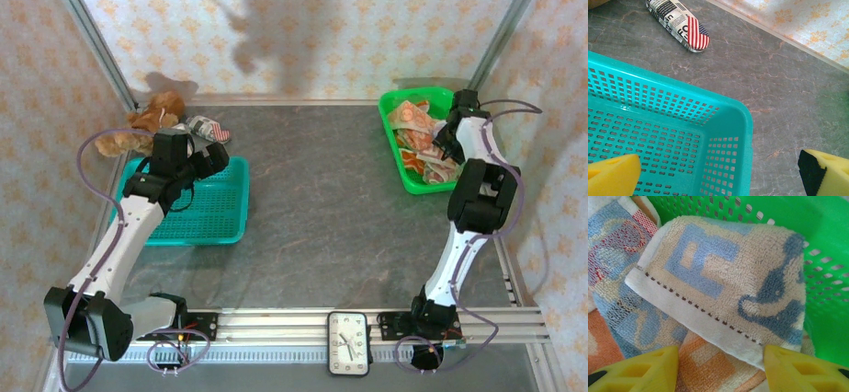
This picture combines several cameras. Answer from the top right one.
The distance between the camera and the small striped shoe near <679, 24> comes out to 32.6 cm.
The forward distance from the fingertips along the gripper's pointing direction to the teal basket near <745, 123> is 12.5 cm.
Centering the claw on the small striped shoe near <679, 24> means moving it 8.0 cm to the left and 6.5 cm up.
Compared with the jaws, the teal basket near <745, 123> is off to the right.
